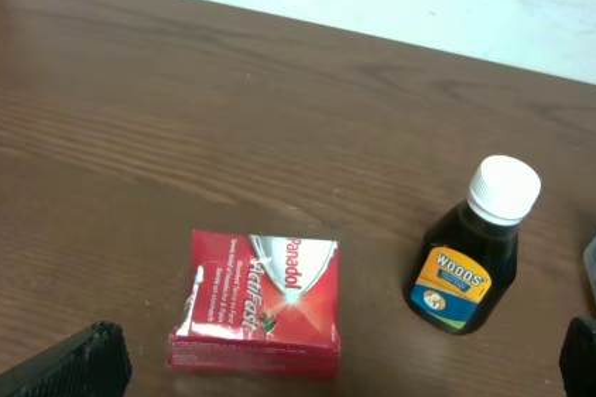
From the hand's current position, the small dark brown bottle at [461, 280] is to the right.
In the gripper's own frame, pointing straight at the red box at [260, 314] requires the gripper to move down.
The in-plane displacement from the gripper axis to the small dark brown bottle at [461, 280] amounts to 6.9 cm right and 8.4 cm down.
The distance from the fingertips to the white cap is 14.7 cm.
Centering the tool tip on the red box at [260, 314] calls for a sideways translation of 3.7 cm left.
